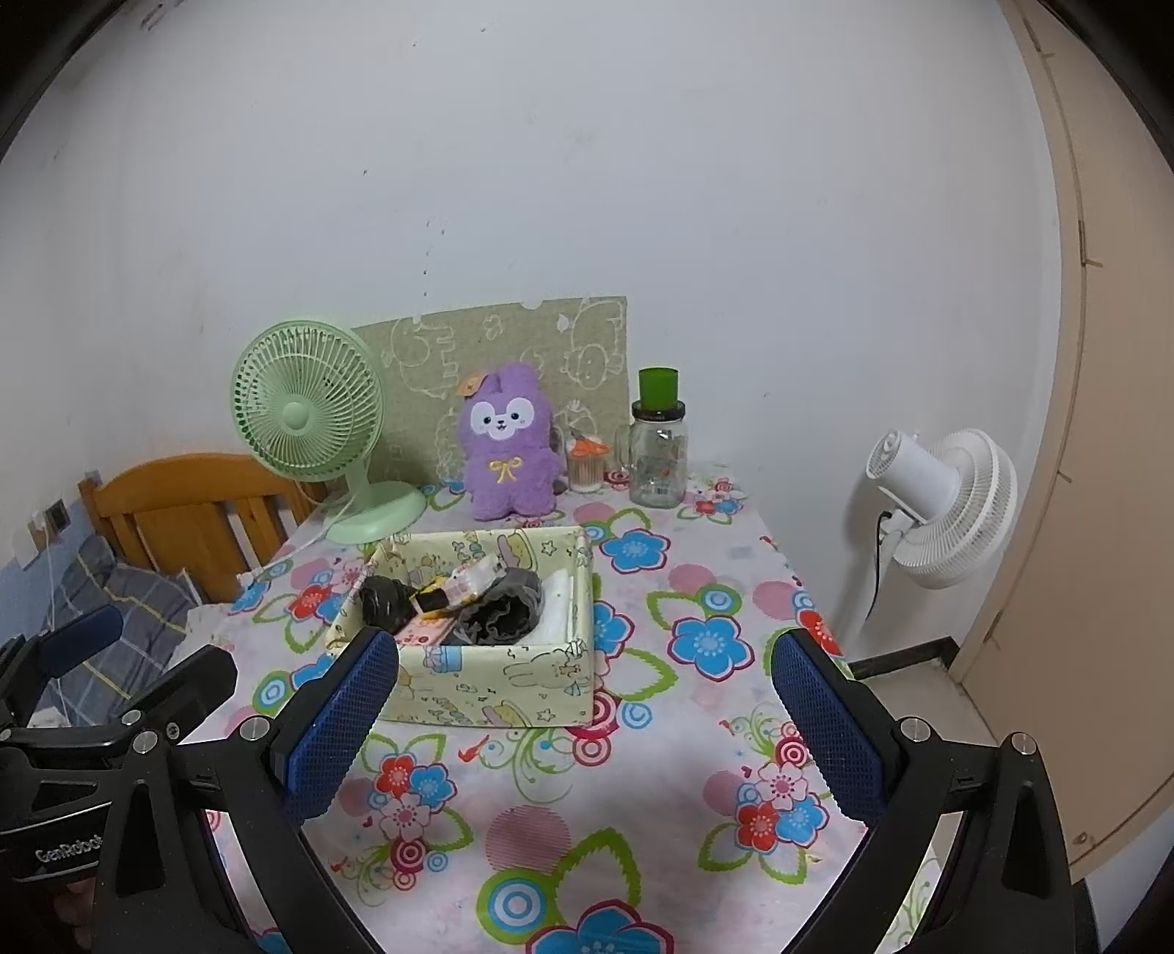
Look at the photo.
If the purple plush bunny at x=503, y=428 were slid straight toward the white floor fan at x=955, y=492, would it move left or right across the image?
right

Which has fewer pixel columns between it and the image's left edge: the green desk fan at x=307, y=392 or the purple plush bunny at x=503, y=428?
the green desk fan

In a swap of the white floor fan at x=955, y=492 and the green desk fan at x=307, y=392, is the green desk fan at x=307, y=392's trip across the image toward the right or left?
right

